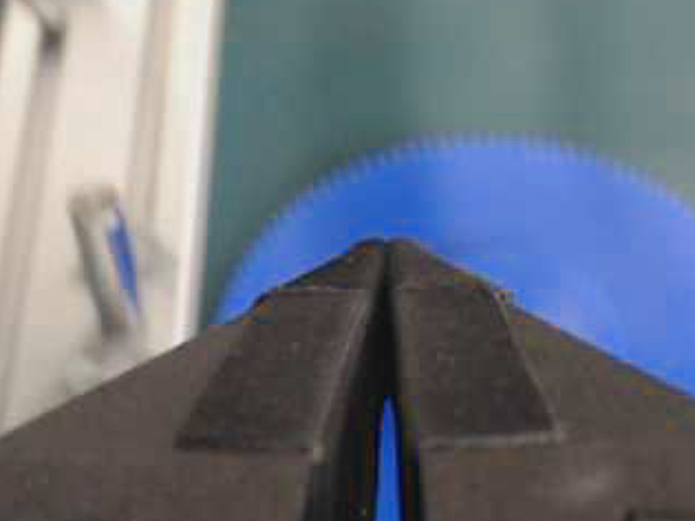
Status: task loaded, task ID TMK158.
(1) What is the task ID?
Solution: The task ID is TMK158.
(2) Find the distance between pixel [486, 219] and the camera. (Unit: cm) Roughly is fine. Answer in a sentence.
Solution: Relative to the camera, pixel [486, 219] sits at a depth of 41 centimetres.
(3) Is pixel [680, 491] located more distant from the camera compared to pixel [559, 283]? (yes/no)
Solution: No
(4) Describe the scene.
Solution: Two dark gripper fingers reach in from the bottom of the view, close together. Behind them is a large round blue object with a finely ridged edge, on a dark green surface. On the left is a blurry pale structure with a grey, handle-like part.
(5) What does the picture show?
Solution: A dark two-fingered gripper in front of a round blue object on a green surface, with a pale structure to the left.
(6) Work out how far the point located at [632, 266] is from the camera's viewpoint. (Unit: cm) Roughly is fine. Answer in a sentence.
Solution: Measured from the camera, the point located at [632, 266] is 40 centimetres away.
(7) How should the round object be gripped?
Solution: Gently, by its rim.
